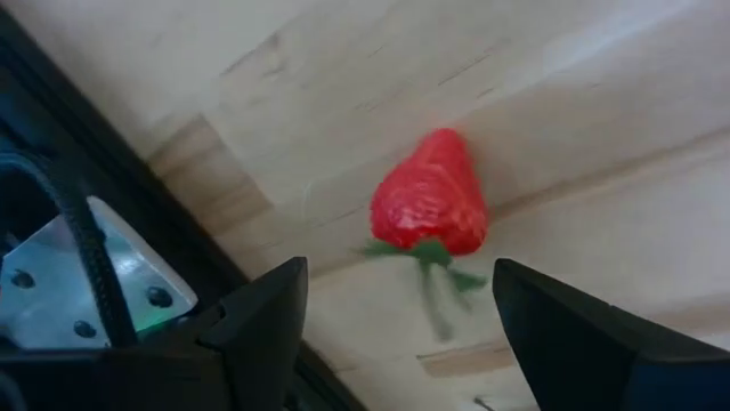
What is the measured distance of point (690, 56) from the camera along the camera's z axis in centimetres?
8.5

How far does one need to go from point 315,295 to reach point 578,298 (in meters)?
0.102

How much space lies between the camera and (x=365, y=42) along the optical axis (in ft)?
0.320

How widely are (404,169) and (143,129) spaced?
93 mm

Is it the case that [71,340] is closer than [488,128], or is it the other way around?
[488,128]

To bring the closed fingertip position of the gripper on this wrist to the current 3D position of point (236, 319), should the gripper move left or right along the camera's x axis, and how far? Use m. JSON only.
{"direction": "left", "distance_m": 0.034}

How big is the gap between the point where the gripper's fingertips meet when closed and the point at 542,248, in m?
0.048

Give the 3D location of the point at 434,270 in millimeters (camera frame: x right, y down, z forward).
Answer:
(24, 22, 133)

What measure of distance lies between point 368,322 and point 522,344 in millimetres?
77

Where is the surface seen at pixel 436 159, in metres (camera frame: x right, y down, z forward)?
(0.018, -0.013, 0.097)

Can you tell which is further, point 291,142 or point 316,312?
point 316,312

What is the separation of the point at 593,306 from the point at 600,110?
2.03 inches

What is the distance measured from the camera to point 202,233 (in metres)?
0.144

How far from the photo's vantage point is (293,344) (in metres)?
0.092

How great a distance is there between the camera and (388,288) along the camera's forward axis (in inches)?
5.61

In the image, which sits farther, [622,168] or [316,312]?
[316,312]

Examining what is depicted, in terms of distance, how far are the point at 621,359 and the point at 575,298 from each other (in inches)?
0.74

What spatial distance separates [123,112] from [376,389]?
16.0 cm

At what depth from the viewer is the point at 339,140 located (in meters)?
0.114

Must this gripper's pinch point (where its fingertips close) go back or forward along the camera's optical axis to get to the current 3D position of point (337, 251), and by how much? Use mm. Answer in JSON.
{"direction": "forward", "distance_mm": 29}

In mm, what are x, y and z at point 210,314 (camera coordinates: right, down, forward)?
(-30, 20, 70)

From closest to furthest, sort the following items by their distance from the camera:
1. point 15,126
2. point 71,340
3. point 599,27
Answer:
1. point 599,27
2. point 15,126
3. point 71,340

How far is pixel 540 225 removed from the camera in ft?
0.379

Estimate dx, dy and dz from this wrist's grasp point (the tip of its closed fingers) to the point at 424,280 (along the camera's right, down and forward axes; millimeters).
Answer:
(11, 7, 27)

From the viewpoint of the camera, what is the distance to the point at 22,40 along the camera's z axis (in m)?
0.115

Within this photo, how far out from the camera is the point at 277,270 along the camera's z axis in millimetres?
95

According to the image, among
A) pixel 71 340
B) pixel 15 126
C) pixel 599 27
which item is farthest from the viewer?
pixel 71 340
